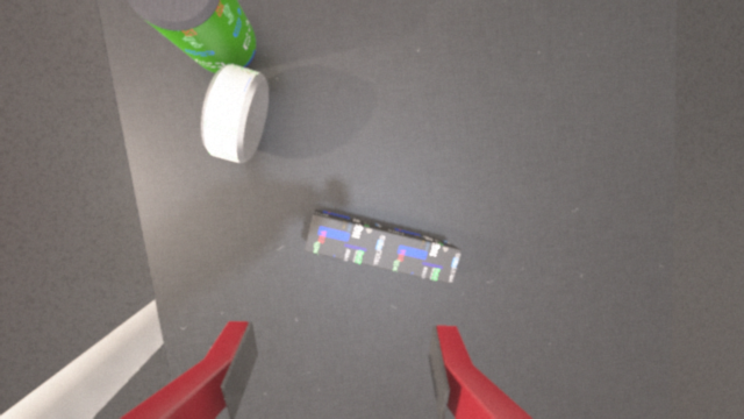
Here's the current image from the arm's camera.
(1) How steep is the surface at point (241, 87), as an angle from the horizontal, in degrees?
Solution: 28°
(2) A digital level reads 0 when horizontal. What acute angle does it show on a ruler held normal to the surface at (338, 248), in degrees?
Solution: 90°
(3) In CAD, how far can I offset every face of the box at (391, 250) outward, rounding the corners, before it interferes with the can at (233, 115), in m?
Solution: 0.082 meters
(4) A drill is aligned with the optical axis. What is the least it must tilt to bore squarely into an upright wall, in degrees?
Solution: 80°
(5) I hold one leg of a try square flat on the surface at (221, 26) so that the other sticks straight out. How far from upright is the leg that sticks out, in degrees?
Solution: 90°
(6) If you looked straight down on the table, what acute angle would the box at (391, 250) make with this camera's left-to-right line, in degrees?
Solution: 15°
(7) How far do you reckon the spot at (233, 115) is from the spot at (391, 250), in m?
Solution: 0.195 meters
